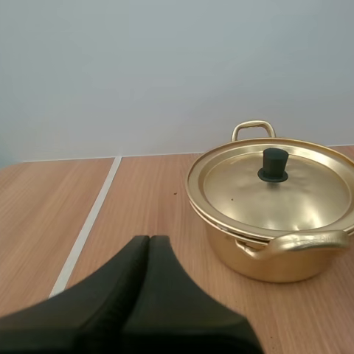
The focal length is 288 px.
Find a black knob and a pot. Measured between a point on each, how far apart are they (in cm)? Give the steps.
Black knob: pixel (273, 164), depth ≈ 25.5 cm
Pot: pixel (281, 250), depth ≈ 18.3 cm
Difference across the image ≈ 6.1 cm
Depth difference = 25.5 - 18.3 = 7.2 cm
Straight-line distance = √(difference across the image² + depth difference²) = √(6.1² + 7.2²) = 9.4 cm
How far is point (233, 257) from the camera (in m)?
0.252
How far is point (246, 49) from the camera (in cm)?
40.0
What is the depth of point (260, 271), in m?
0.243
